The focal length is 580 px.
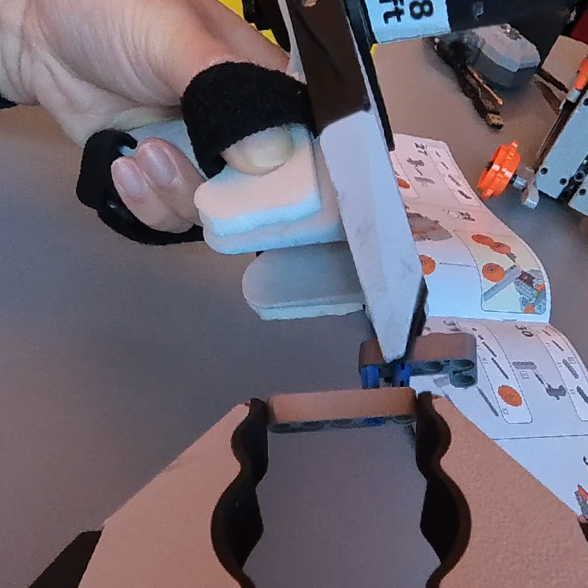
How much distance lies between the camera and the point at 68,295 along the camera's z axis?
26.5 cm

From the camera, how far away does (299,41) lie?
18.6cm

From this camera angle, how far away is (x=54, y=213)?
11.75 inches

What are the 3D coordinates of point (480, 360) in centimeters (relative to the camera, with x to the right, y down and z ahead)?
(9.7, 3.5, 29.9)

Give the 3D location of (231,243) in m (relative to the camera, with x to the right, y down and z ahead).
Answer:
(-0.017, -0.012, 0.182)

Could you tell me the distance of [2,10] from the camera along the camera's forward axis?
229mm

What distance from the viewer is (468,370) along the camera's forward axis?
0.505 ft

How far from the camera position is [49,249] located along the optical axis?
28.1cm

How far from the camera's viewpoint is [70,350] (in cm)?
24.4

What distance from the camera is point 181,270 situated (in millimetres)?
296

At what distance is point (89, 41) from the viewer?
215mm

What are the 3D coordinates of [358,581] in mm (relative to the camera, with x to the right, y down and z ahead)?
(24, 105, 197)
